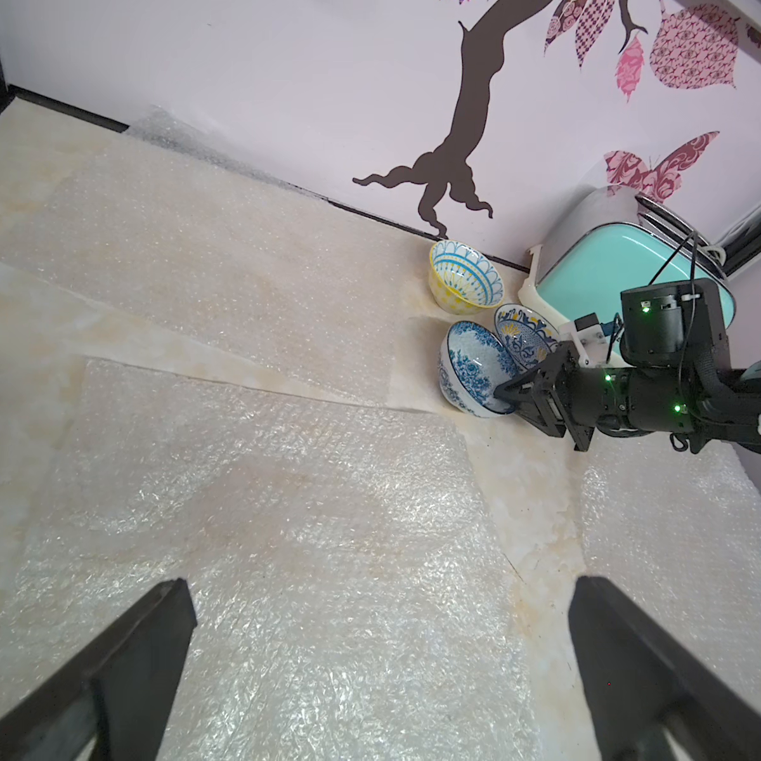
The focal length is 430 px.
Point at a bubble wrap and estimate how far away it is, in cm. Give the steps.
Position in the image: (312, 511)
Edge pixels: (24, 550), (510, 589)
Size in pixels = sqrt((510 - 24)^2 + (589 - 550)^2) = 488 px
True size ≈ 39.2 cm
Depth = focal length * true size / size in pixels = 430 * 39.2 / 488 = 34.5 cm
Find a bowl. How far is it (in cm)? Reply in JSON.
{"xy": [464, 278], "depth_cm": 62.9}
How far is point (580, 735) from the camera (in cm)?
35.8
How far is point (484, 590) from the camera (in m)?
0.395
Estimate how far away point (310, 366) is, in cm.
45.7
